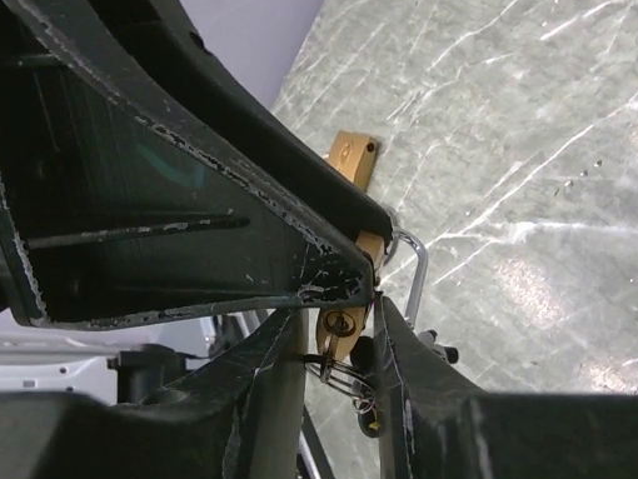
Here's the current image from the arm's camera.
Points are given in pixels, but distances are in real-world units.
measured distance point x=1, y=375 to point x=493, y=6	19 inches
point x=493, y=6 distance from lens	14 inches
real distance point x=304, y=263 to point x=501, y=10	13 inches
